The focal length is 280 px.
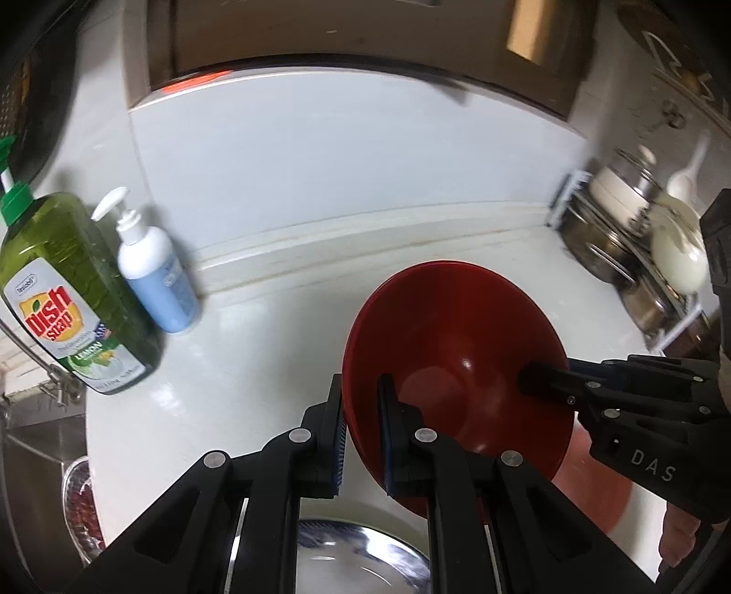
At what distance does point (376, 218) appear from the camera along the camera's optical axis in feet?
1.128

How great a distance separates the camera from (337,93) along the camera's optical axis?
201mm

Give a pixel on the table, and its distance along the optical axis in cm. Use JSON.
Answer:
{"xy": [256, 347], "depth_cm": 27.4}

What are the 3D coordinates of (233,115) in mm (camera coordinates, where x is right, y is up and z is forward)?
(-111, 168, 180)

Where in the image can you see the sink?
[41, 439]

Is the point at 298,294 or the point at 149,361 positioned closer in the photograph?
the point at 149,361

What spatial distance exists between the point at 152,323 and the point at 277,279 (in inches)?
6.27

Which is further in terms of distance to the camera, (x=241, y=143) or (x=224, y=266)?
(x=224, y=266)

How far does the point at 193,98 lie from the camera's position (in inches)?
5.91

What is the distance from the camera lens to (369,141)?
25.7 cm

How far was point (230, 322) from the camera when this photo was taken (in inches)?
11.30

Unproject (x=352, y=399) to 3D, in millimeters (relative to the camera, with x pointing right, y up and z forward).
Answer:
(-3, -31, 94)

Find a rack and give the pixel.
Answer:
(640,256)

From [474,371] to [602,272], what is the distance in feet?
1.706

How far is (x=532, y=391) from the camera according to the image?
121 mm

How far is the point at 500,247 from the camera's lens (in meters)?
0.428

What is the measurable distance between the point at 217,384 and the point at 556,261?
569mm

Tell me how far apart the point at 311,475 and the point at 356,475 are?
0.176 m

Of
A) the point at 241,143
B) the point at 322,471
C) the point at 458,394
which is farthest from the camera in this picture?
the point at 241,143

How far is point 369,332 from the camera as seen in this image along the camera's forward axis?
0.122 meters
